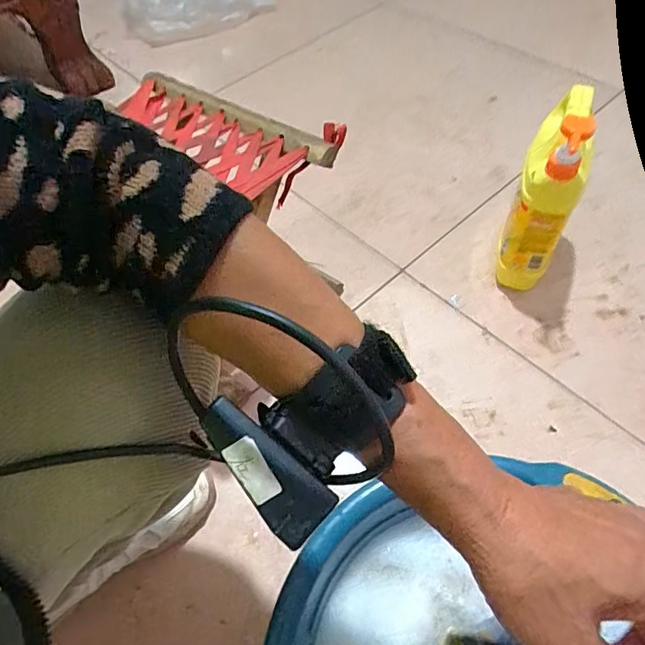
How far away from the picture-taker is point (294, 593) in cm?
38.8

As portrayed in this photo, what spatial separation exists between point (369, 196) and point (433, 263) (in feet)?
0.595

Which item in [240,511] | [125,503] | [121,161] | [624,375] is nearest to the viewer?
[121,161]

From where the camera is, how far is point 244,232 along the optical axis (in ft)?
0.629

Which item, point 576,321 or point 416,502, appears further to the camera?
point 576,321

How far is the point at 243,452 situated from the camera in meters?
0.210

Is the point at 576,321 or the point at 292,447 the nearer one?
the point at 292,447

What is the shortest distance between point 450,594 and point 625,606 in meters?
0.269

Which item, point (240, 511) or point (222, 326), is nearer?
point (222, 326)

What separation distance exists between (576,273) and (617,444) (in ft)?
0.809

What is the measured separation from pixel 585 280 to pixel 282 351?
62.7 centimetres

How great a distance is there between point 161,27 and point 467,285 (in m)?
1.084

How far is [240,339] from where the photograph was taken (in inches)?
7.50

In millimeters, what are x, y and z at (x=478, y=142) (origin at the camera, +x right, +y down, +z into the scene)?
(279, -322, 871)

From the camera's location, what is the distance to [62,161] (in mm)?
169

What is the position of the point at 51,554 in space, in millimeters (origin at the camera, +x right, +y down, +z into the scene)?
(-144, 124, 259)

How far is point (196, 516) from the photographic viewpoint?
52.2 centimetres

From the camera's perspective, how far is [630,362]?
0.614m

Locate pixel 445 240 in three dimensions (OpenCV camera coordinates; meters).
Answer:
(0.191, -0.128, 0.760)

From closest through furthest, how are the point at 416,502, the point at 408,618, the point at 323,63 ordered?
the point at 416,502 < the point at 408,618 < the point at 323,63

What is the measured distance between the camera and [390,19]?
1221 mm

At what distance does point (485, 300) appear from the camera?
686mm

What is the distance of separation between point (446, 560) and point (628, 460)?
0.844 feet
